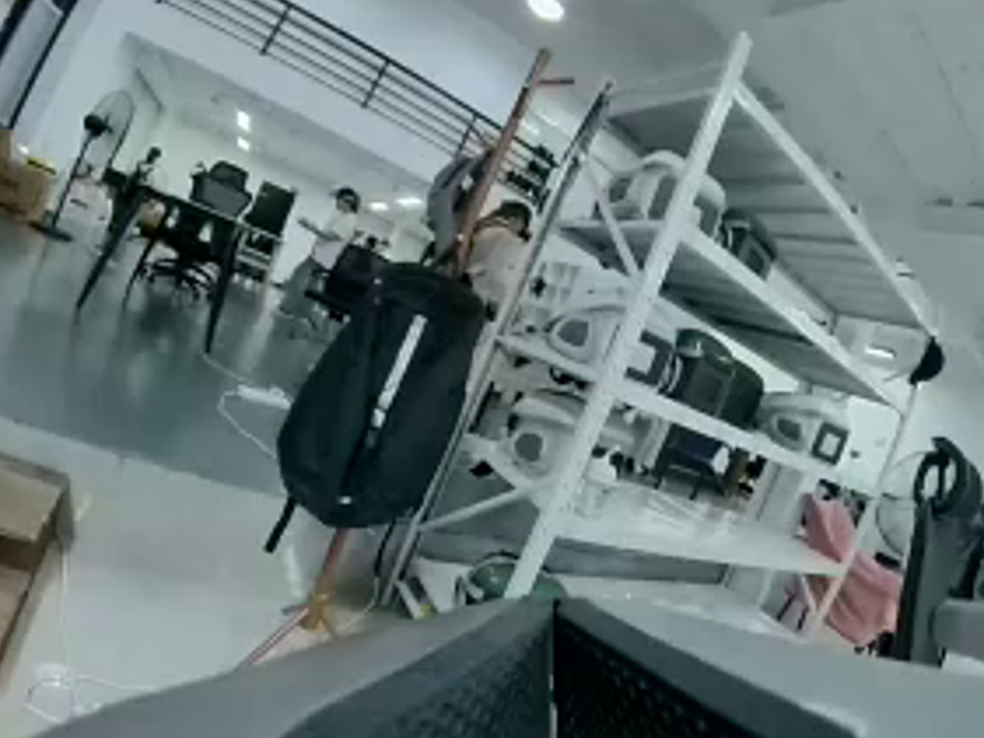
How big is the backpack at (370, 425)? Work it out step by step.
True size ≈ 57.9 cm
Edge pixels: (322, 522), (444, 278)
Size in the image = √((444 - 322)² + (522 - 278)²) = 273 px
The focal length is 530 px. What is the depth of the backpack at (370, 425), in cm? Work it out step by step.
Depth = focal length · true size / size in the image = 530 · 57.9 / 273 = 112.4 cm
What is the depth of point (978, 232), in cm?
273.1
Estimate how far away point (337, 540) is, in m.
1.21
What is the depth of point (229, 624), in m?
1.22
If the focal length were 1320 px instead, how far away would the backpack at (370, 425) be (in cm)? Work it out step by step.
Depth = focal length · true size / size in the image = 1320 · 57.9 / 273 = 280.0 cm
